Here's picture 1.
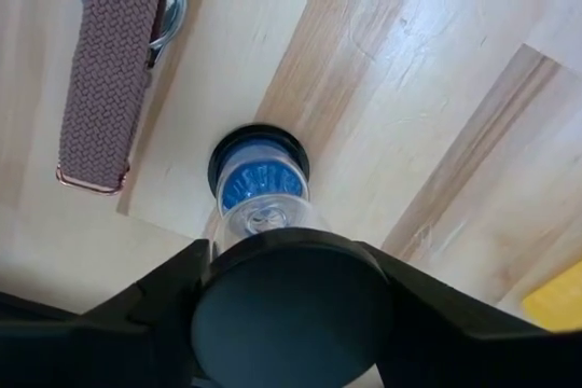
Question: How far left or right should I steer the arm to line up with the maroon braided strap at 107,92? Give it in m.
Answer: 0.061 meters left

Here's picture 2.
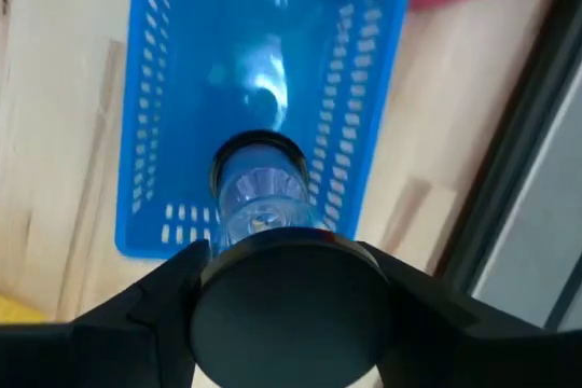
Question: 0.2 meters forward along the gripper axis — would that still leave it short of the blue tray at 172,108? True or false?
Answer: False

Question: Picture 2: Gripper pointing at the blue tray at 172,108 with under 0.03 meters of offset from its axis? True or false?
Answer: False

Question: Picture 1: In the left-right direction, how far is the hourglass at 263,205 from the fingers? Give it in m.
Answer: 0.006 meters left

